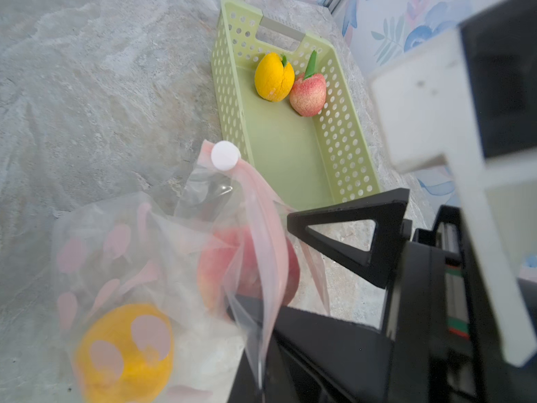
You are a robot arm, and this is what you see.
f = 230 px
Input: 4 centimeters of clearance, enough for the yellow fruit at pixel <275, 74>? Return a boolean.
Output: false
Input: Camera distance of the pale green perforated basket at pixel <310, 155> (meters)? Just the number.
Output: 0.414
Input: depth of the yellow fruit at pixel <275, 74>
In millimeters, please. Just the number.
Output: 360
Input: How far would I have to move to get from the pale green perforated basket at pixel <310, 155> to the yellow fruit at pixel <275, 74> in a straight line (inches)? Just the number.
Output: 5.3
